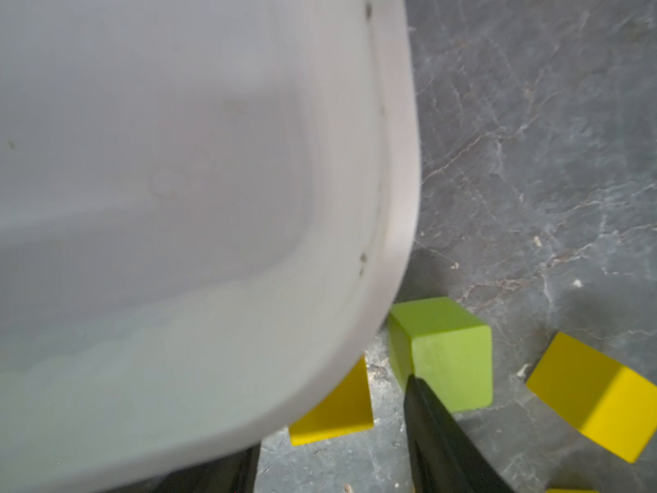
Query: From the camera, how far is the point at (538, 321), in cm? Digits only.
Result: 13.1
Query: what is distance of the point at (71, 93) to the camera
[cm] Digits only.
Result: 9.8
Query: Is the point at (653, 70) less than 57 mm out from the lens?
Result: no
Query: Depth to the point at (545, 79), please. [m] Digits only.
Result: 0.114
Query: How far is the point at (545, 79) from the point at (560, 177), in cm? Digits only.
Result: 4.0
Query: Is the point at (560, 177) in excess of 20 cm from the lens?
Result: no
